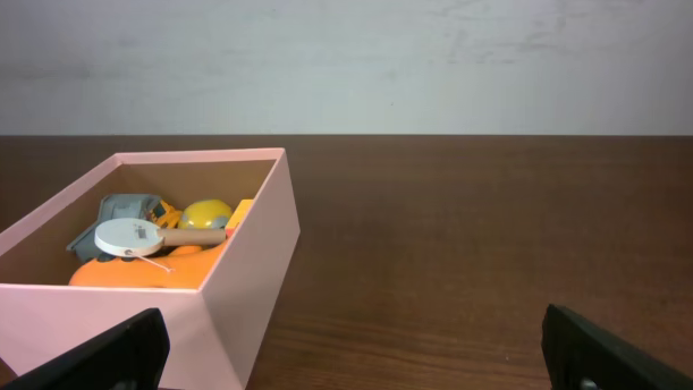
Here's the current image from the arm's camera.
Do you think pixel (57,170) or pixel (18,135) is closer to the camera? Answer in a sentence. Answer: The nearer one is pixel (57,170).
Could you check which is nearer to the camera, pixel (248,16) or pixel (137,130)? Answer in a sentence. Answer: It looks like pixel (248,16) is nearer.
From the camera, how far is pixel (113,270)? Use m. Tell me briefly. Answer: Somewhere near 0.280 meters.
How far do you reckon pixel (137,130) is from pixel (213,354)? Use m. Answer in a sentence. Answer: It's about 0.643 meters.
Which lies at a shorter distance from the camera: pixel (179,71) or pixel (213,354)? Tell me briefly. Answer: Pixel (213,354), I think.
What distance is there between pixel (179,71) and pixel (57,170)? Use m. Tell me briefly. Answer: Estimated: 0.262 meters.
